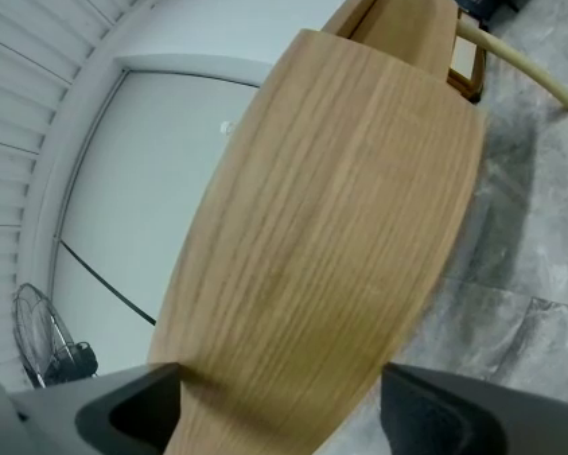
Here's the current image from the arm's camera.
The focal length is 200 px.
between pixel column 113, row 116 and pixel column 142, row 245 which is further from camera
Answer:
Pixel column 113, row 116
How far into the scene is pixel column 117, row 154, counting from the camera?
Answer:
About 1.4 m
How far does pixel column 174, row 146 lie from the point of view of this shot?
Answer:
About 1.3 m
Straight-line distance, pixel column 174, row 146 to pixel column 113, row 116?
Answer:
About 0.9 m
How far from the camera would you say pixel column 117, row 323 is?
Answer:
About 1.2 m
Where along the depth axis is pixel column 155, row 164, counting from the camera?
Answer:
About 1.3 m
Estimate the distance from the camera to pixel column 139, row 361.
Answer:
About 1.1 m
Estimate the true distance between pixel column 117, row 323 and pixel column 142, row 245.
Answer:
About 0.7 m
